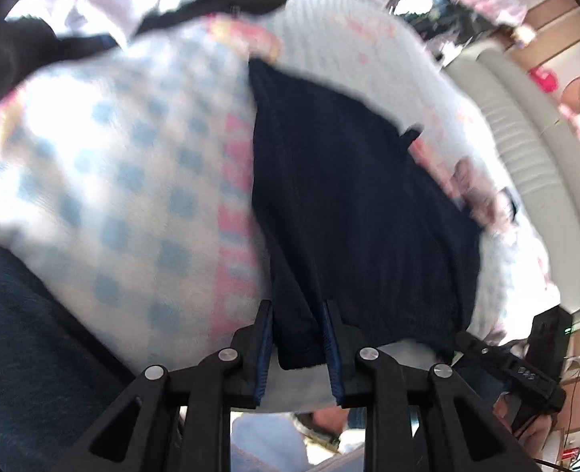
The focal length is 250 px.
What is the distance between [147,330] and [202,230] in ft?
0.188

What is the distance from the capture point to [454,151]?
0.493 metres

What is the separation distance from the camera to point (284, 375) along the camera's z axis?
0.132 m

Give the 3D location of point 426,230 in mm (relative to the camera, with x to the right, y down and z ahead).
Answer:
(142, -6, 230)

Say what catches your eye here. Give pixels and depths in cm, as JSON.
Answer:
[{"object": "checked blanket", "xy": [113, 187], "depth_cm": 9.8}]

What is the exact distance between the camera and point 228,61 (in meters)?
0.190

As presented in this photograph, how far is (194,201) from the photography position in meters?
0.123

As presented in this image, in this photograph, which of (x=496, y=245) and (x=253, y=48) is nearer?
(x=253, y=48)

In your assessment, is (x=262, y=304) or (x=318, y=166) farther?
(x=318, y=166)

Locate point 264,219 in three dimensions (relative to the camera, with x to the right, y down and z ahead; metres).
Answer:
(-0.015, -0.009, 0.141)

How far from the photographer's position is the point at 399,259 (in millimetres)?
190

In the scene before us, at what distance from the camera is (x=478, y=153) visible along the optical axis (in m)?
0.535

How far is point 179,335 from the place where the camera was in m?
0.102

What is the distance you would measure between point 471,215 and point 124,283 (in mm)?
475

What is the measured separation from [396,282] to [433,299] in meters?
0.062

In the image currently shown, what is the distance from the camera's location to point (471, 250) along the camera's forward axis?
0.266 meters

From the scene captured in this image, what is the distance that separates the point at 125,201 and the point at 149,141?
3.9 cm

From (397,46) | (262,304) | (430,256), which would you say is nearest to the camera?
(262,304)
